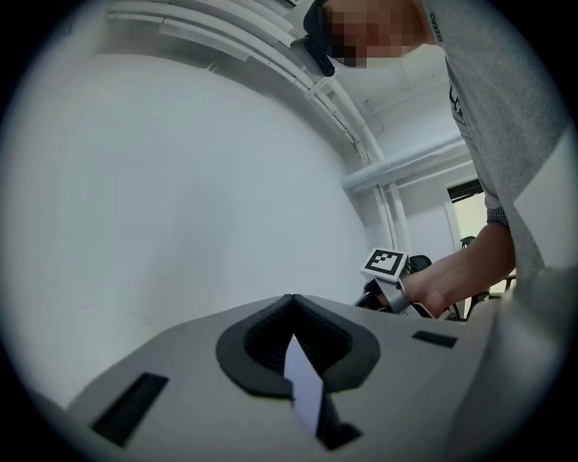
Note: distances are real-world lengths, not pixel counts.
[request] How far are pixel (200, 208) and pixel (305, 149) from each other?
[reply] ~92.8 centimetres
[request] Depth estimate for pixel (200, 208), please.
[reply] ~43.2 centimetres
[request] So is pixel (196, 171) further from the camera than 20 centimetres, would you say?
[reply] yes
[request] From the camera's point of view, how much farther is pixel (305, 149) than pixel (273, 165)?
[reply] ~27.5 centimetres
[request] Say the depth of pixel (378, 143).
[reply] ~137.9 centimetres
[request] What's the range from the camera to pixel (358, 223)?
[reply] ~139.9 centimetres
